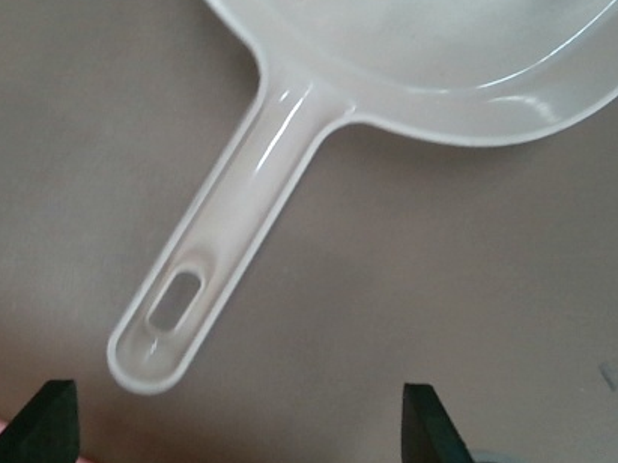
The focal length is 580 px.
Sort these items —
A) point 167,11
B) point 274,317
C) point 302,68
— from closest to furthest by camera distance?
1. point 302,68
2. point 167,11
3. point 274,317

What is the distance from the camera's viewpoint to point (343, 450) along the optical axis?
0.343 metres

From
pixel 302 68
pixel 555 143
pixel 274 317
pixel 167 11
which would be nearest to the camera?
pixel 302 68

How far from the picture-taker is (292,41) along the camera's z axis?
0.260 meters

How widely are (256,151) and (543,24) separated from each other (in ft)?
0.488

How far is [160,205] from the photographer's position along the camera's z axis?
28.9 cm

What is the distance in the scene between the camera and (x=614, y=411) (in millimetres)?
338

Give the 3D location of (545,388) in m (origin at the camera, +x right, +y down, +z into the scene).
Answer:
(0.129, 0.086, 0.332)

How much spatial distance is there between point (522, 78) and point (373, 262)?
4.44 inches

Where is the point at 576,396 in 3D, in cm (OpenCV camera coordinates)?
(14.7, 9.1, 33.4)

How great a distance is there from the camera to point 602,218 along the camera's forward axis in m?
0.299

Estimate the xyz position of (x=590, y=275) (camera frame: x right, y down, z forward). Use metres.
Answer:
(0.145, 0.022, 0.309)

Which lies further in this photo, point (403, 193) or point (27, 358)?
point (27, 358)

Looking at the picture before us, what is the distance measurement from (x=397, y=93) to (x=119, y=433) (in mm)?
243

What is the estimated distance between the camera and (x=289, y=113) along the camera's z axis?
0.214 metres

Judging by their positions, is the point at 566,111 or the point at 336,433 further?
the point at 336,433

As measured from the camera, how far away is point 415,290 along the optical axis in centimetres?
31.0

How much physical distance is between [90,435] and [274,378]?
0.371 ft

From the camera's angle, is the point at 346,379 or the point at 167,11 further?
the point at 346,379

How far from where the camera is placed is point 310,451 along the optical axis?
343mm

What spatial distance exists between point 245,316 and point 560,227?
16.7 cm

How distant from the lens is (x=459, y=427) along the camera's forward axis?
0.340 m

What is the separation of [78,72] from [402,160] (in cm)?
16.0
